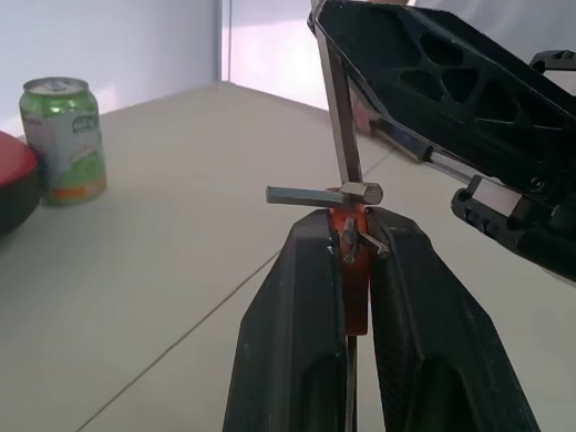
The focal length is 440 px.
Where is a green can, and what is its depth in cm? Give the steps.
Location: (57, 105)
Opposite edges: (55, 77), (70, 203)
Apparent size = √((70 - 55)² + (203 - 77)²) = 127 px
Real size ≈ 12.5 cm
Distance from the camera = focal length × real size / apparent size = 440 × 12.5 / 127 = 43.3 cm
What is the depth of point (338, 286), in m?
0.069
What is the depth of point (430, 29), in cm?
8.6
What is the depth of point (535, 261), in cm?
11.4
